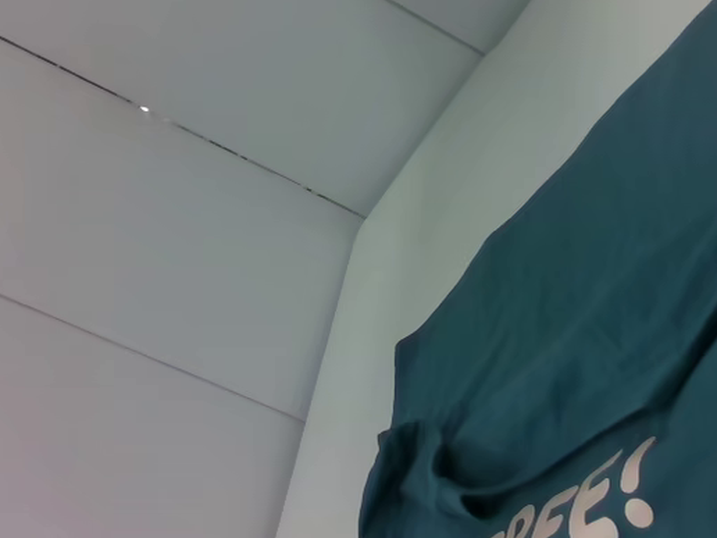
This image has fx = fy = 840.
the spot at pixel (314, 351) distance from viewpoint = 119 centimeters.
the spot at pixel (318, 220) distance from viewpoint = 132 centimeters.
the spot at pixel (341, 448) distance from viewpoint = 93 centimeters.
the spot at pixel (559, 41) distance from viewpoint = 83 centimeters.
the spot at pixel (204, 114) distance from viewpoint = 125 centimeters.
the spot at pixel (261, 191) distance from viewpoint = 130 centimeters.
